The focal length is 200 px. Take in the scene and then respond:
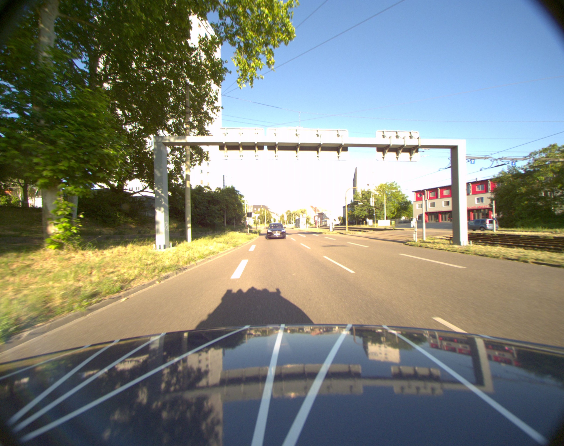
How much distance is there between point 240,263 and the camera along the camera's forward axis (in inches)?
338

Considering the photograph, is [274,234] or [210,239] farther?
[274,234]

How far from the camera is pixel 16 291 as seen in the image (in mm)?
4436

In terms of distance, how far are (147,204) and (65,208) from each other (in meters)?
21.3

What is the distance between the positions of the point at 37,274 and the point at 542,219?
49.8 meters

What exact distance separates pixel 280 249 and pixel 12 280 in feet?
32.0

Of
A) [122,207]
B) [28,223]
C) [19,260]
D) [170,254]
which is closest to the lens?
[19,260]

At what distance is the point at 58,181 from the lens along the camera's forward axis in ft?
19.0

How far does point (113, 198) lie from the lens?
58.3 ft

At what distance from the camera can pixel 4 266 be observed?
552 centimetres

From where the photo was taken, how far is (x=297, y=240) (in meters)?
18.0

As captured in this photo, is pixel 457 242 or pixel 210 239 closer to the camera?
pixel 457 242

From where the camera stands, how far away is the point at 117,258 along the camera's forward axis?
7.92 meters

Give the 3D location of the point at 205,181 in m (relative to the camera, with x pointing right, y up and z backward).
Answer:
(-20.34, 11.57, -52.28)

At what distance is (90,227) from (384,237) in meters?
25.1

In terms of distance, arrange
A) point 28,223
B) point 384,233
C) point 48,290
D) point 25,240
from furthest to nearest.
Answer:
point 384,233
point 28,223
point 25,240
point 48,290

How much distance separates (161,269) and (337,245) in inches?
397

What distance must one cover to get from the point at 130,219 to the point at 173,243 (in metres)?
11.8

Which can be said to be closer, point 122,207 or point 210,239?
point 210,239

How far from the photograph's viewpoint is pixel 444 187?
66.1 meters

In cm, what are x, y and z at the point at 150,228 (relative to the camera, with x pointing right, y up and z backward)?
(-1361, -36, -2024)

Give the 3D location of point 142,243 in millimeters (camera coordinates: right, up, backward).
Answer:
(-7795, -1006, -10984)

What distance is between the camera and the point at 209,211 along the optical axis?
27.9 meters
